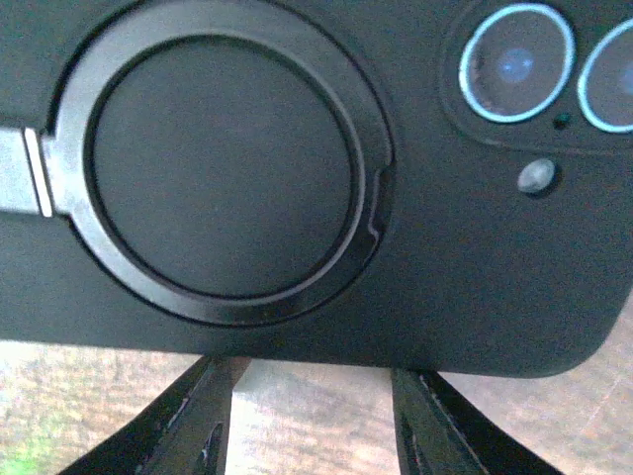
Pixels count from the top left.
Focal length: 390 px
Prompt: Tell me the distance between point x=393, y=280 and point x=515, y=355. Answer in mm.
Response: Approx. 30 mm.

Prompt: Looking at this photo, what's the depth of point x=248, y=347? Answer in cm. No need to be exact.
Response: Approx. 7 cm.

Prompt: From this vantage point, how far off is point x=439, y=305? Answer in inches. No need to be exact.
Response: Approx. 3 in.

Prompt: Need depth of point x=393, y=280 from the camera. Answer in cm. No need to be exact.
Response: Approx. 7 cm.

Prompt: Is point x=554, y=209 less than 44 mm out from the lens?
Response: No.

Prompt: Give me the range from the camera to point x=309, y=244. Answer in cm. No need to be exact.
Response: Approx. 6 cm.

